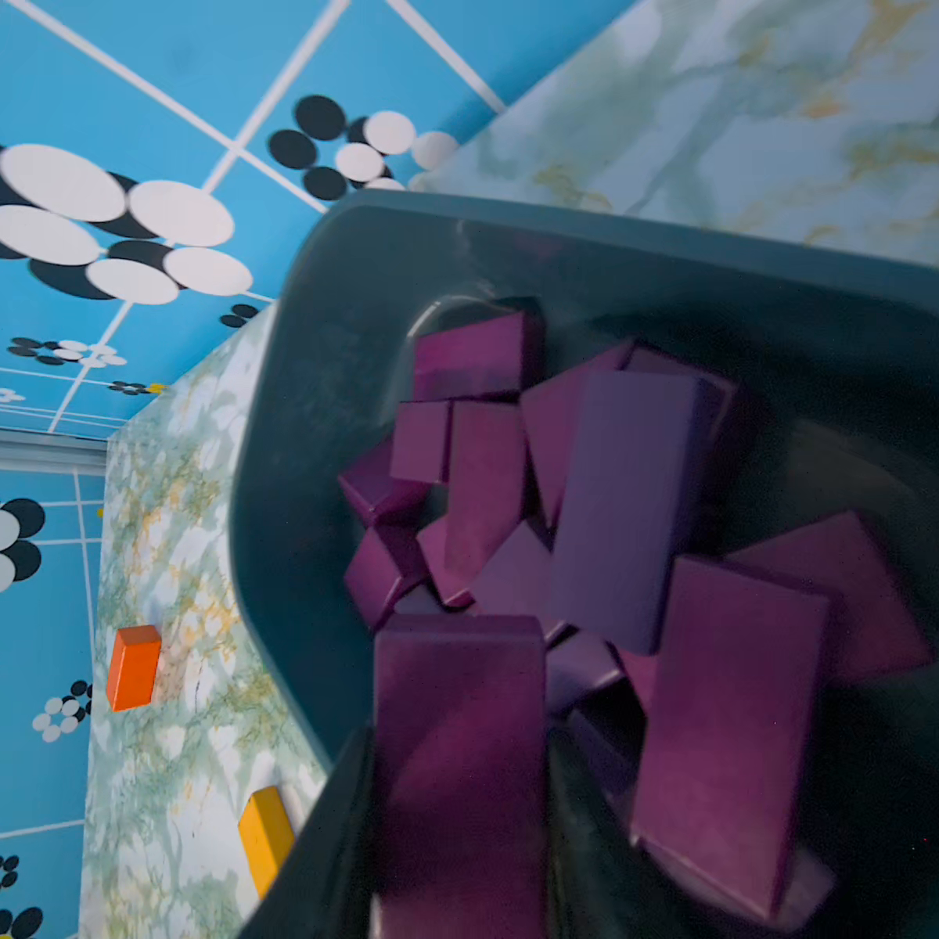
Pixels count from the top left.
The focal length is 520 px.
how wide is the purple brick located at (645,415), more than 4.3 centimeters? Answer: no
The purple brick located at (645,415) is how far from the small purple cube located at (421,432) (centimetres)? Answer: 9.5
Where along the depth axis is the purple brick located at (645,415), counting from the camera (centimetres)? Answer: 12.4
